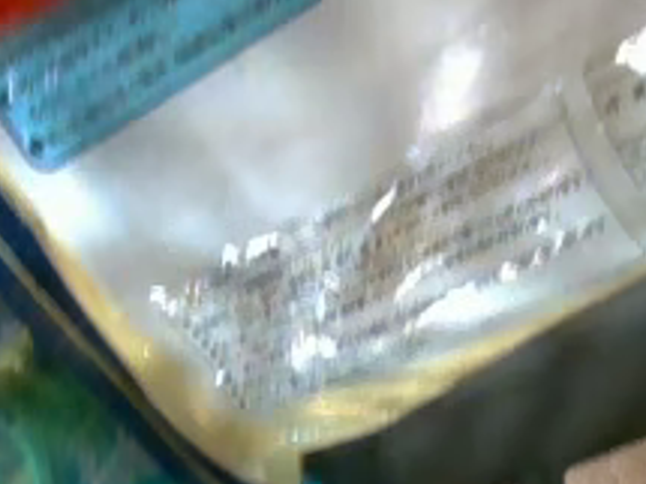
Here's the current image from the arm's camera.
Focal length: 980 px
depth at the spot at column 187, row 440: 19 cm
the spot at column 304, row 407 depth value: 18 cm
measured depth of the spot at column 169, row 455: 19 cm
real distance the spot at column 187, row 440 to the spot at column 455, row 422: 5 cm
